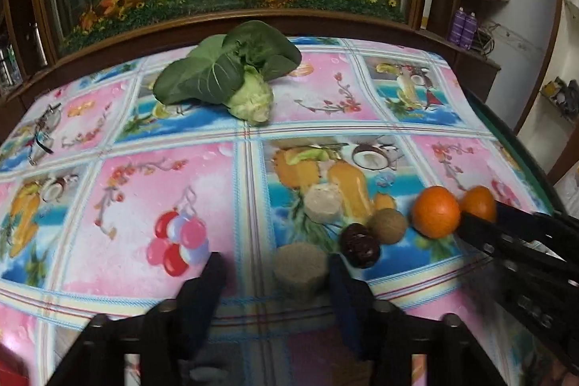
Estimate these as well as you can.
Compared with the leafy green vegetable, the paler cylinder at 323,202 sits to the right in the photo.
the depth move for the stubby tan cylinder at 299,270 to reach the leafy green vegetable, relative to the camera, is farther
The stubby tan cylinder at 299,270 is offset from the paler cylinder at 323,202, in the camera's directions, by 1.5 centimetres left, 3.0 centimetres down and 2.7 centimetres back.
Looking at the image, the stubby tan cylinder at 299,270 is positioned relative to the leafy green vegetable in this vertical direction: down.
